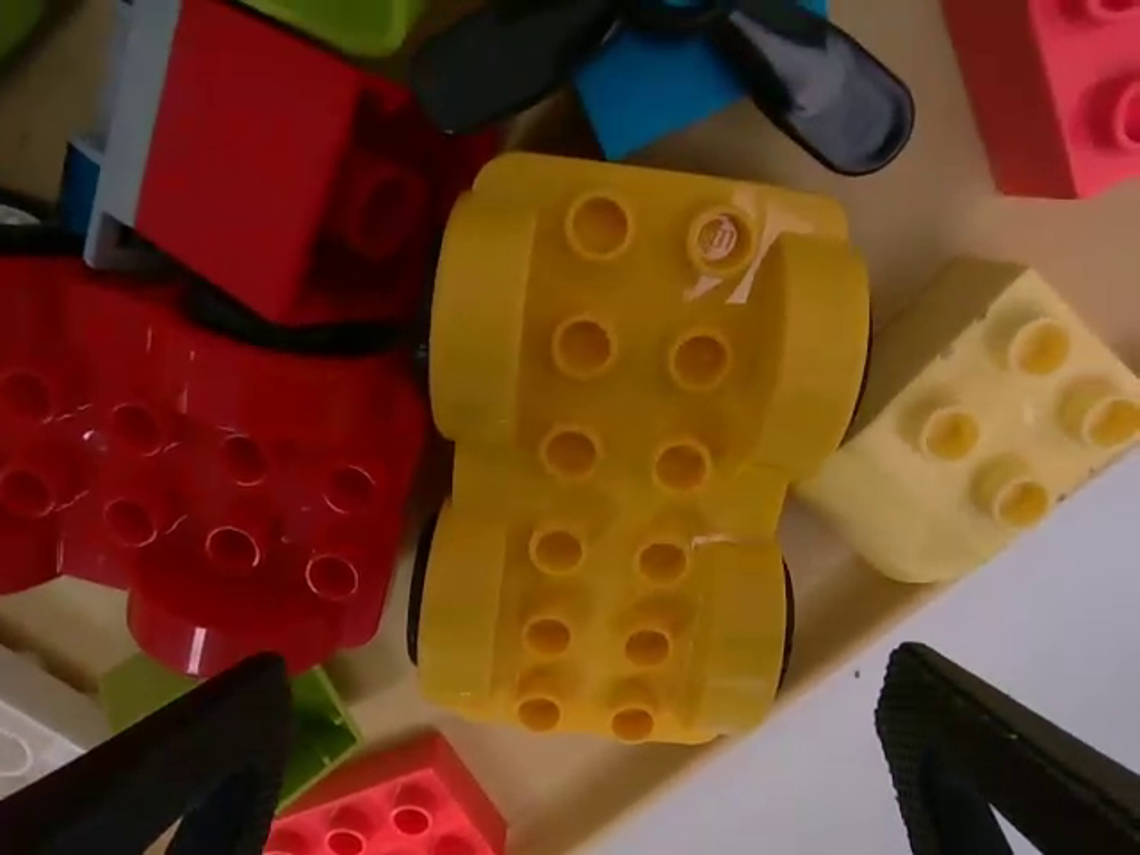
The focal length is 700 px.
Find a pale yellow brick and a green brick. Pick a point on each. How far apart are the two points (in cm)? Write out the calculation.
Pale yellow brick: at (998, 419), depth: about 10.1 cm
Green brick: at (316, 732), depth: about 13.8 cm
Offset across the image: about 13.0 cm
Depth offset = 13.8 - 10.1 = 3.7 cm
Distance = sqrt(offset across the image^2 + depth offset^2) = sqrt(13.0^2 + 3.7^2) = 13.5 cm
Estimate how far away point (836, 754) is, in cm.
15.3
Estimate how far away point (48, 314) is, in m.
0.098
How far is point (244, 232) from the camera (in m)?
0.085
